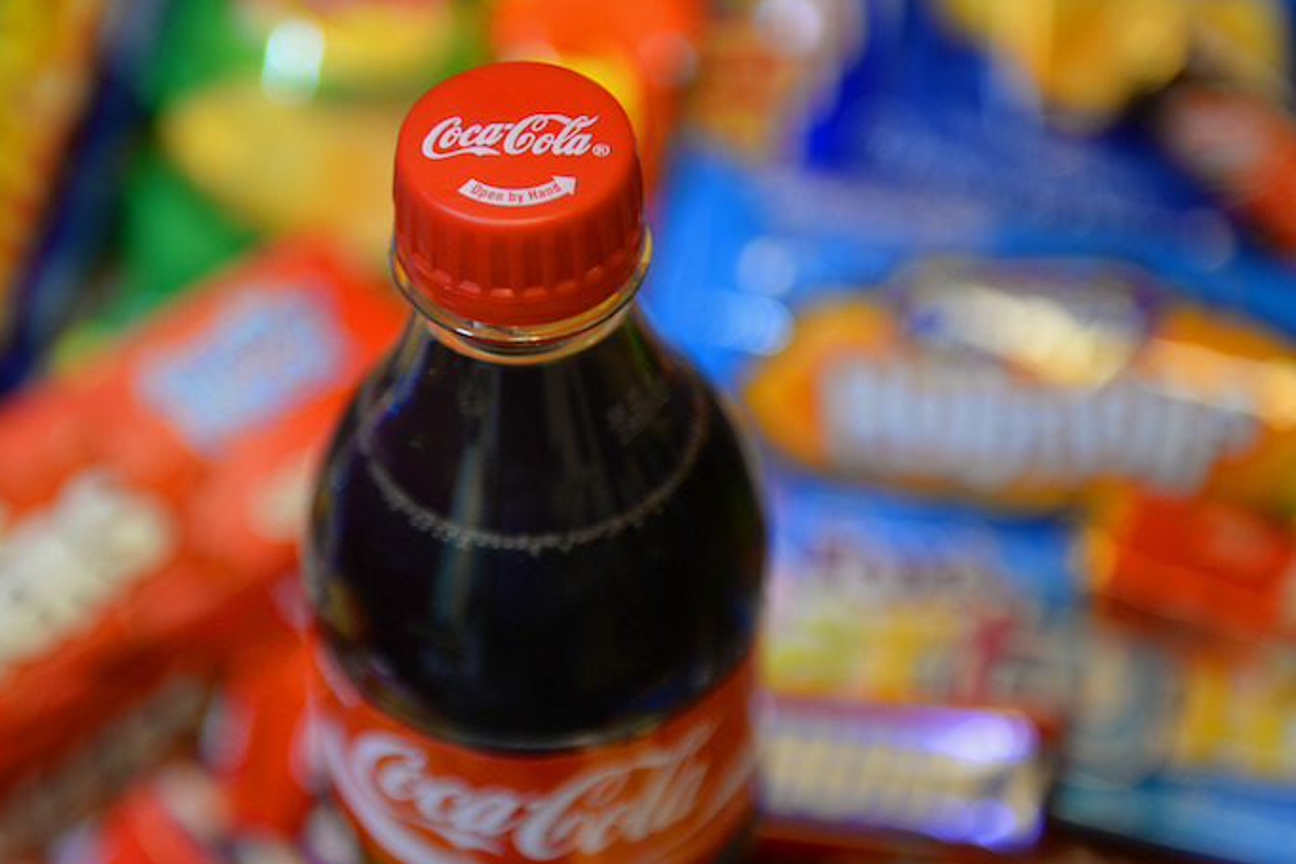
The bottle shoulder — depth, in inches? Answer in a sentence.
The camera depth at the bottle shoulder is 11.4 inches.
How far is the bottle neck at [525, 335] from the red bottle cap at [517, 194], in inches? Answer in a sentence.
The red bottle cap at [517, 194] lies at a distance from the bottle neck at [525, 335] of about 0.8 inches.
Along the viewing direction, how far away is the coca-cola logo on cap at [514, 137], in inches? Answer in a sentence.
From the viewpoint of this photo, the coca-cola logo on cap at [514, 137] is 10.5 inches away.
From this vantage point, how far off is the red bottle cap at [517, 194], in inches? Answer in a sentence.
From the lens, the red bottle cap at [517, 194] is about 10.2 inches away.
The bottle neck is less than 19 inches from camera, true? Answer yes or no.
Yes
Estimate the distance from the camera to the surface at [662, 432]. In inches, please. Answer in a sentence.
From the viewpoint of this photo, the surface at [662, 432] is 11.7 inches away.
